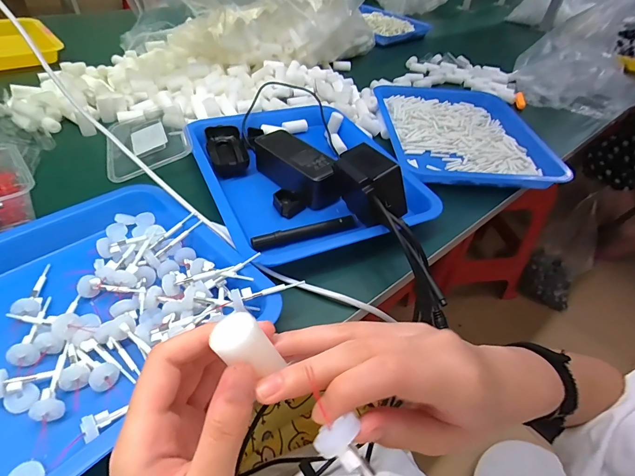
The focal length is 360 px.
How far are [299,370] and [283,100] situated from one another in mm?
631

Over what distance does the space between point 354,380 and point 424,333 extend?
0.158ft

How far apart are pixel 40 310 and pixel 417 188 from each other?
0.430m

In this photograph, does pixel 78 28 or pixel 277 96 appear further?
pixel 78 28

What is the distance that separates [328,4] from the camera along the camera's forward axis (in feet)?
2.583

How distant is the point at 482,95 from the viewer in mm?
748

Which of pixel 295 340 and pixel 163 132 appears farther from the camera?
pixel 163 132

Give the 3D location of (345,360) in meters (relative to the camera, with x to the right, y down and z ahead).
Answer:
(0.013, 0.055, 0.163)

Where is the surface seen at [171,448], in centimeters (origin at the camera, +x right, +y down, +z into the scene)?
(-6.2, 9.0, 15.6)

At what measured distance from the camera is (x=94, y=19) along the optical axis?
1.959 metres

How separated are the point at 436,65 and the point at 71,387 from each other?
96.8 centimetres

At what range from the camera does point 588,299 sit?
1.457 m

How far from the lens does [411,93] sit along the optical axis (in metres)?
0.749

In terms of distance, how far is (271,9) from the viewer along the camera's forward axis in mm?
765

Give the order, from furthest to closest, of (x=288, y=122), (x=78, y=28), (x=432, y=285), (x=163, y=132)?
(x=78, y=28), (x=288, y=122), (x=163, y=132), (x=432, y=285)

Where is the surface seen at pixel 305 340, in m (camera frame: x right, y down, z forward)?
(-0.006, 0.053, 0.186)

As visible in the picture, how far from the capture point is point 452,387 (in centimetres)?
15.7

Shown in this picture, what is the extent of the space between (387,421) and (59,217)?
0.421m

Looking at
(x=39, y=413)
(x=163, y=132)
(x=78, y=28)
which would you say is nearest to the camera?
(x=39, y=413)

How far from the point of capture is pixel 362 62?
996 millimetres

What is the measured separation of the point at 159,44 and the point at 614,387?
0.952 metres

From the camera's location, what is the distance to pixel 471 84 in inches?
33.35

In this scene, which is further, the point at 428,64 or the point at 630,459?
the point at 428,64
